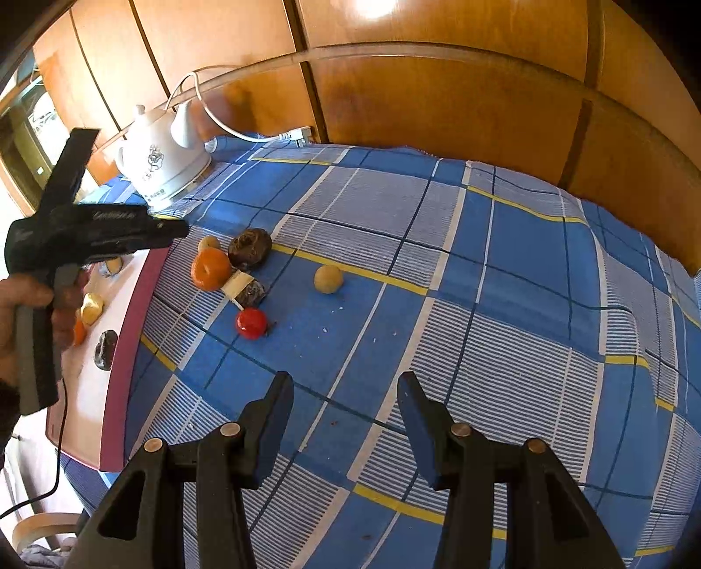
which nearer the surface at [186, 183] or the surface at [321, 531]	the surface at [321, 531]
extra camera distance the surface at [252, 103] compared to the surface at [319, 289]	141 millimeters
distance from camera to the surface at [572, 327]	170 millimeters
